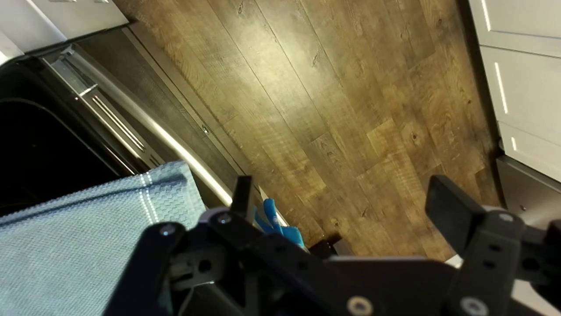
The depth of the towel located at (87, 250) is 47.0 cm.
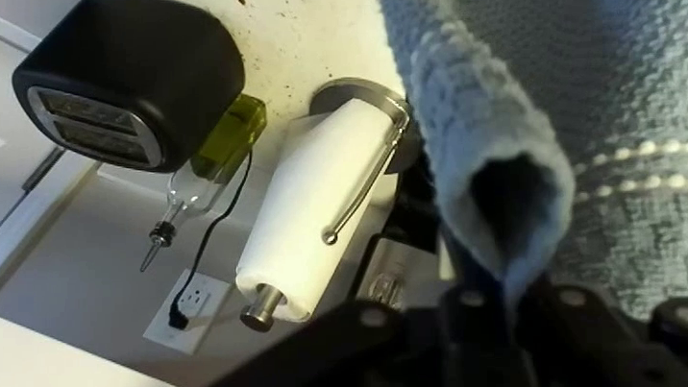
The depth of point (323, 54) is 91.5 cm.
